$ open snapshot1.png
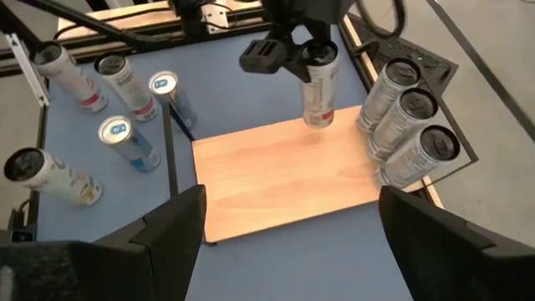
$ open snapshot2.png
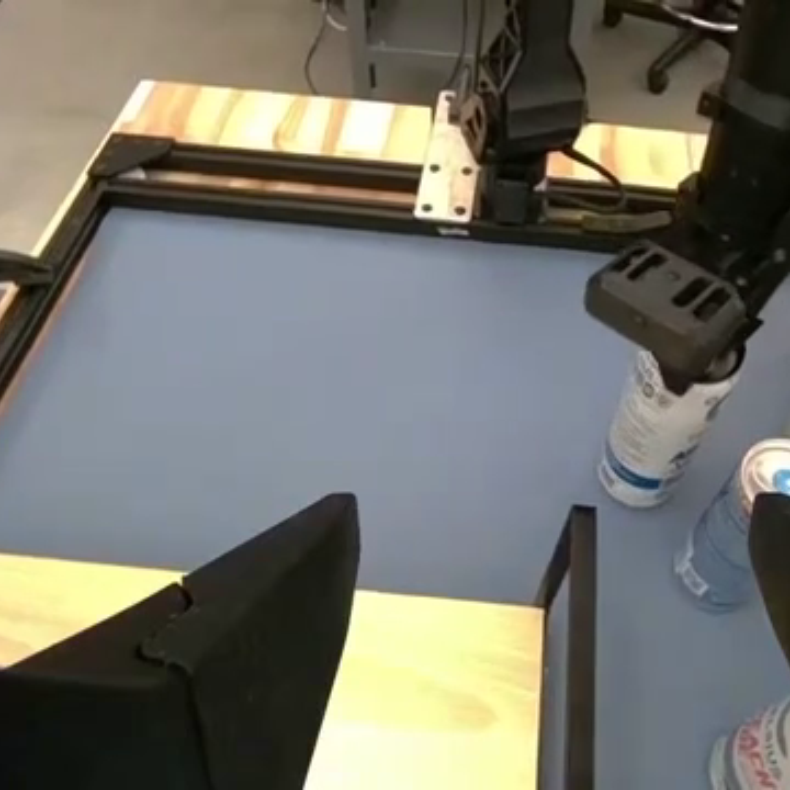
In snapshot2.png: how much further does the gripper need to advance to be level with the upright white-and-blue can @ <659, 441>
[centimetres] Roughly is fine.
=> About 32 cm, forward only.
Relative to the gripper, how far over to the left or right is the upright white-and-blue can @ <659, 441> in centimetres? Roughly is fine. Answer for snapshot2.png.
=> About 10 cm to the right.
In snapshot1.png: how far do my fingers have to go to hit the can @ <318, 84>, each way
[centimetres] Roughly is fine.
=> 6 cm to the right, 1 cm up and 31 cm forward.
